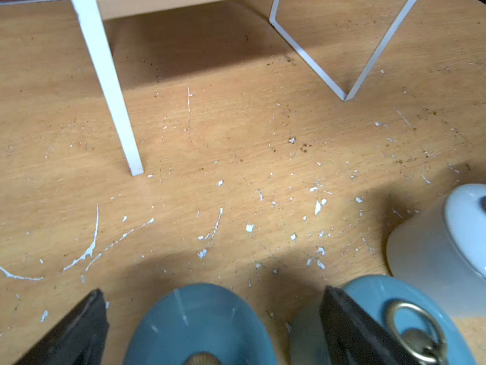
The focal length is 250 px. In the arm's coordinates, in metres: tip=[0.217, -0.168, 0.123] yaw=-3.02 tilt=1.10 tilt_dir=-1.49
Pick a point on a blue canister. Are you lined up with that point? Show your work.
Blue canister: at (198, 335)
Going straight down, the gripper lands at: (205, 315)
Offset right in the picture: about -0.003 m
Offset up in the picture: about -0.008 m
Picture right, in the arm's axes = (cos(yaw), sin(yaw)) = (cos(-3.02), sin(-3.02)) = (-0.993, -0.121)
Picture up, in the arm's axes = (-sin(yaw), cos(yaw)) = (0.121, -0.993)
Move = offset right * picture right + offset up * picture up = -0.003 * (-0.993, -0.121) + (-0.008) * (0.121, -0.993) = (0.002, 0.008) m
Goal = tip + move = (0.217, -0.168) + (0.002, 0.008) = (0.219, -0.160) m
Length of the move = sqrt(0.002^2 + 0.008^2) = 0.008 m
Lined up (within 0.02 m)? 0.008 < 0.02, so yes
